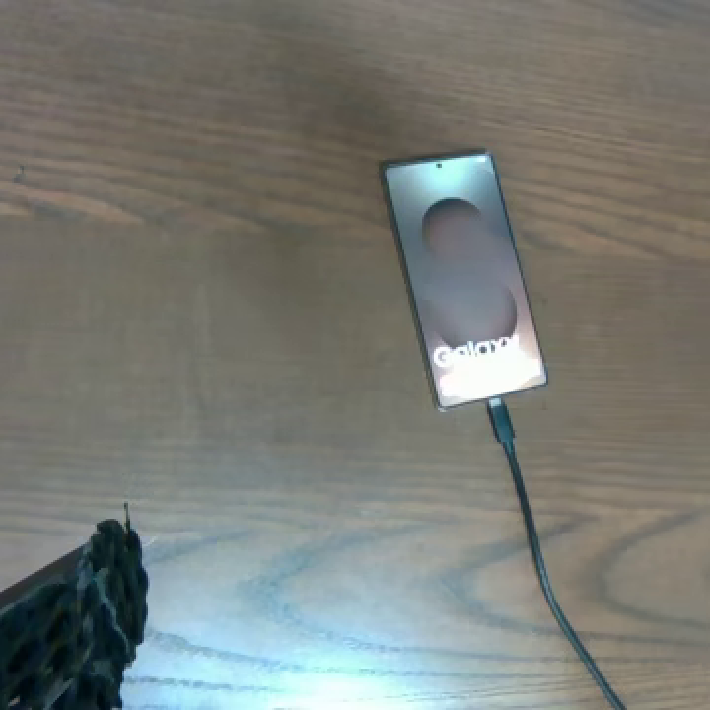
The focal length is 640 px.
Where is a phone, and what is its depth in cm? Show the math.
Location: (444, 196)
Endpoints: (434, 158), (493, 398)
Apparent size = √((493 - 434)² + (398 - 158)²) = 247 px
Real size ≈ 16.2 cm
Distance = focal length × real size / apparent size = 640 × 16.2 / 247 = 42.0 cm
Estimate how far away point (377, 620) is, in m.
0.382
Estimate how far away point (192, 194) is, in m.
0.393
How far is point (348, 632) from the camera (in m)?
0.377
